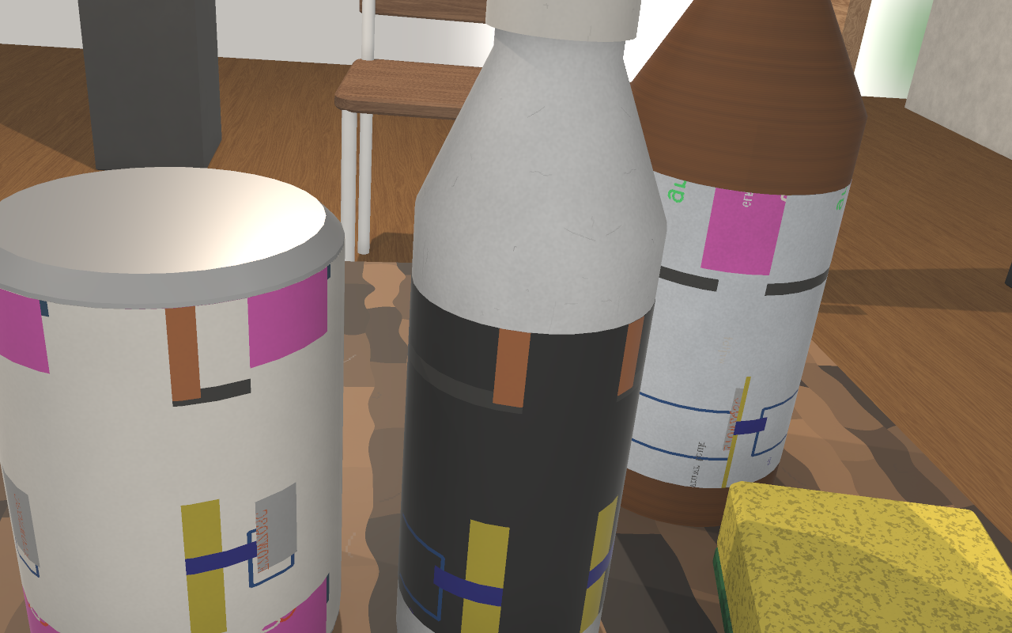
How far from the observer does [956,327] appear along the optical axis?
210.8cm

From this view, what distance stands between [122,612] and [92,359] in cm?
5.9

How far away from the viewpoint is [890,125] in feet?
13.808

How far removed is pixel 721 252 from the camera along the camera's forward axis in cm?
24.9

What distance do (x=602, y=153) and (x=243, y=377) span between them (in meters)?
0.081

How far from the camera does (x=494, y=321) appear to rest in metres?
0.178

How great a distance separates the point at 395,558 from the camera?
262 mm

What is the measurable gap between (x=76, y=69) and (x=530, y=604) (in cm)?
416.5

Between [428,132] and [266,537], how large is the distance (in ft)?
10.624

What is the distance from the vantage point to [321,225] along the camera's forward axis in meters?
0.189

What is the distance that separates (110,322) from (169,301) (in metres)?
0.011

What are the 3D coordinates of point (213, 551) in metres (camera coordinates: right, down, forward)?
(-0.060, 0.048, 0.185)

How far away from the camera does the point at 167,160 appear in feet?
8.604

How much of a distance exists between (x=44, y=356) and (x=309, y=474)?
59 mm

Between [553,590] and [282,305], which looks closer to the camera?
[282,305]

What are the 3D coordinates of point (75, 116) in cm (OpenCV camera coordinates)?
(-147.9, -68.6, 311.5)

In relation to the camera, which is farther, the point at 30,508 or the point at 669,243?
the point at 669,243

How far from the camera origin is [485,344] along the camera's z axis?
180 millimetres

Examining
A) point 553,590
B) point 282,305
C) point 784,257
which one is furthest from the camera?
point 784,257

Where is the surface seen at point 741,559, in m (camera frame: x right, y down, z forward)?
(0.061, 0.063, 0.236)

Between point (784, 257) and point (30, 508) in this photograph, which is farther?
point (784, 257)

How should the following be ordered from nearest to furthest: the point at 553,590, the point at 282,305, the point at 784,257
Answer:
the point at 282,305, the point at 553,590, the point at 784,257

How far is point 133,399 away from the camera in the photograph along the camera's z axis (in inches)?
6.52
